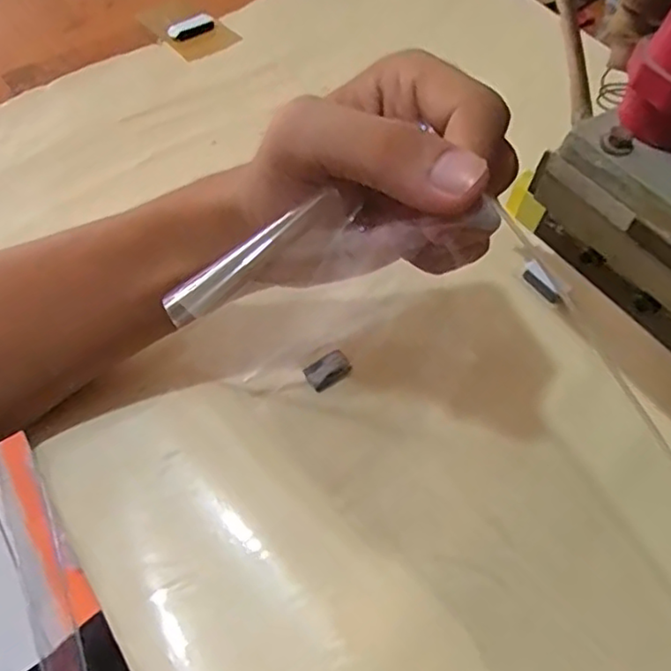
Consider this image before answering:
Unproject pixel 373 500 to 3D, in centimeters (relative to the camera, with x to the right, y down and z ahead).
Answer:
(1.7, 7.3, 29.1)

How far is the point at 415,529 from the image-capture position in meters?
0.284

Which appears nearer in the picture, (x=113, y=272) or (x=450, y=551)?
(x=113, y=272)

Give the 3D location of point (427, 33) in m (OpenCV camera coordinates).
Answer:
(0.074, -0.244, 0.516)

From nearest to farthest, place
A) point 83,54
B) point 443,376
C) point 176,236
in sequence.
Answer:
point 176,236
point 443,376
point 83,54

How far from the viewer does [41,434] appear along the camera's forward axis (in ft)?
0.995

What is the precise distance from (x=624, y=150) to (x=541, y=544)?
0.544 feet

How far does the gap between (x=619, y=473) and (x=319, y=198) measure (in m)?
0.202

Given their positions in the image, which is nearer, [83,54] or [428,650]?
[428,650]

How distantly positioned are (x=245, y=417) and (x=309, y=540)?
6.4 centimetres

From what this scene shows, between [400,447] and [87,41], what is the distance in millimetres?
405

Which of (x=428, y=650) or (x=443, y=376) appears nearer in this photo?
(x=428, y=650)

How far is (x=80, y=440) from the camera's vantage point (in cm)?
30.4

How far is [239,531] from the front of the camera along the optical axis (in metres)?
0.283

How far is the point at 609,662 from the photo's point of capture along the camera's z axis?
265 mm

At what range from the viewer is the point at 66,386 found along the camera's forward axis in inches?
11.27

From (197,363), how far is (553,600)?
18.9 cm

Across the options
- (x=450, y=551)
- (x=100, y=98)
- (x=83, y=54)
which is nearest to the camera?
(x=450, y=551)

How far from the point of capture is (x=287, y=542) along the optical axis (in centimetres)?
28.1

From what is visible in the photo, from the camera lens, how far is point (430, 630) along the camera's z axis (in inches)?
10.32

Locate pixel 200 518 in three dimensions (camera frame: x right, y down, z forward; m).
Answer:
(-0.059, 0.080, 0.284)

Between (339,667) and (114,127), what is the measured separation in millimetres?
350

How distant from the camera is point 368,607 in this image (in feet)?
0.877
